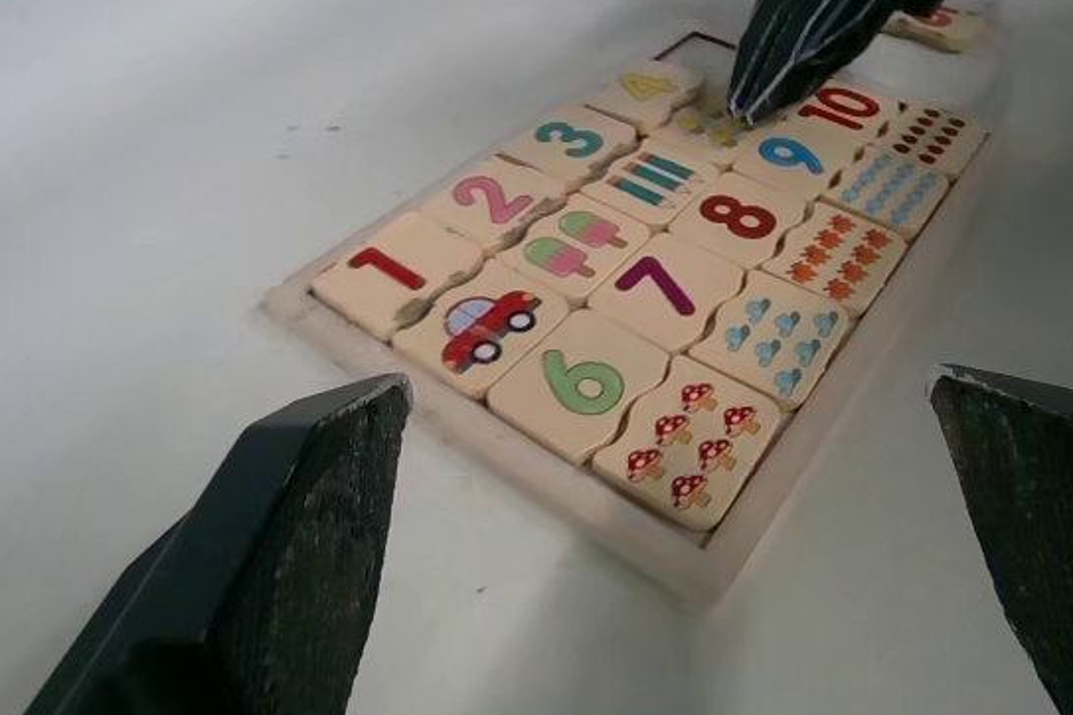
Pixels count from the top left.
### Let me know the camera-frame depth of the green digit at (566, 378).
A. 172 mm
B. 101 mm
A

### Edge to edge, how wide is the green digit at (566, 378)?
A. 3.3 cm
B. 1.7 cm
B

